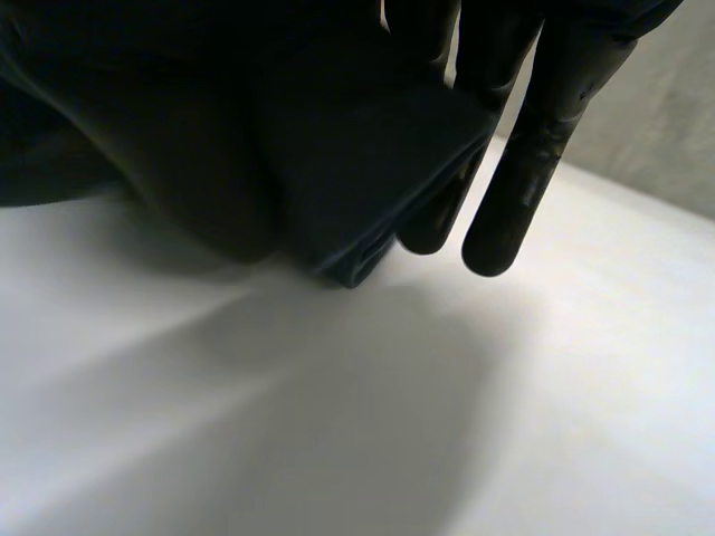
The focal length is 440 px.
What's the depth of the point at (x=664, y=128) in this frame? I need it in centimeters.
54 centimetres
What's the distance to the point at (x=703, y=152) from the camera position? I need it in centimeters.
52 centimetres
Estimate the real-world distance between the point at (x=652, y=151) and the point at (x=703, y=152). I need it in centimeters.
5 centimetres
